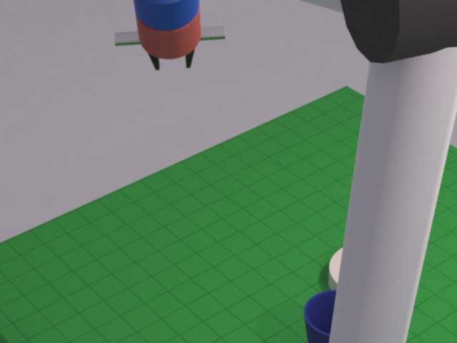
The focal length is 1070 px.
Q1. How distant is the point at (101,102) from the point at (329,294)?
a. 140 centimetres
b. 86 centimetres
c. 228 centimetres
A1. c

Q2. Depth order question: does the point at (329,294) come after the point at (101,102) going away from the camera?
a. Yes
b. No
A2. b

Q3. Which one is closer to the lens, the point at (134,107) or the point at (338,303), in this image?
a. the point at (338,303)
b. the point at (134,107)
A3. a

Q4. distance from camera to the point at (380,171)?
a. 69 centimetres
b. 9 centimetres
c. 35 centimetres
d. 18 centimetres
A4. a

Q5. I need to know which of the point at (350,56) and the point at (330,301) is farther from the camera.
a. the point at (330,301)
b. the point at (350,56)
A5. b

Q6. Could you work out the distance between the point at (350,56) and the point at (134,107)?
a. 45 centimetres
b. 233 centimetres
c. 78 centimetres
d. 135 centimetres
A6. c

